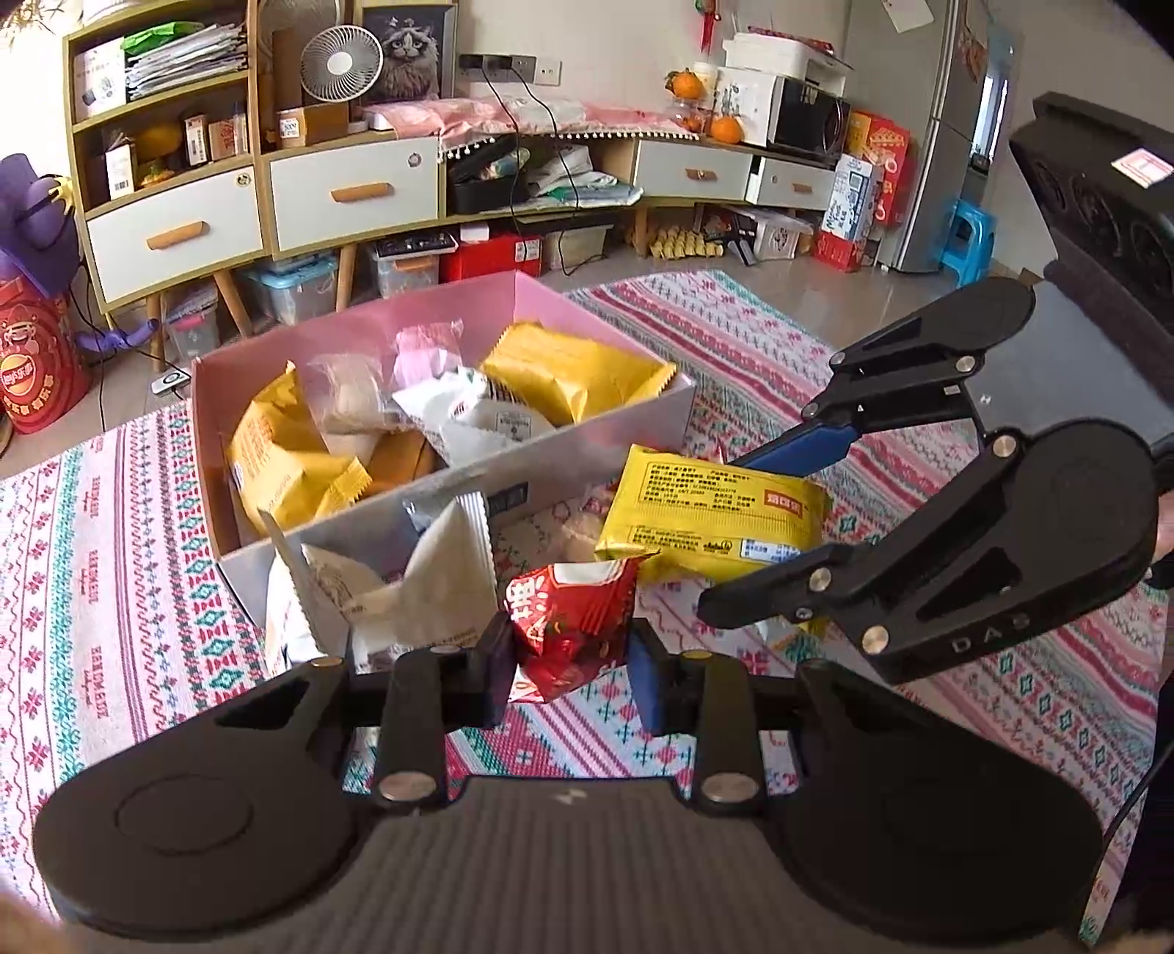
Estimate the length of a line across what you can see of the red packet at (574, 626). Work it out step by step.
Real size ≈ 3.3 cm
Endpoints: (571, 563), (578, 687)
Size in the image = √((578 − 571)² + (687 − 563)²) = 124 px
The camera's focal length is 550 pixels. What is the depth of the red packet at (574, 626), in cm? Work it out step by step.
Depth = focal length × real size / size in the image = 550 × 3.3 / 124 = 14.6 cm
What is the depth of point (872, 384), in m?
0.160
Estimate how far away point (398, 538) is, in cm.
22.1
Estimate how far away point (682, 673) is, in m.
0.104
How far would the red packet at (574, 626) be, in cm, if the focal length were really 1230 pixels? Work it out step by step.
Depth = focal length × real size / size in the image = 1230 × 3.3 / 124 = 32.7 cm
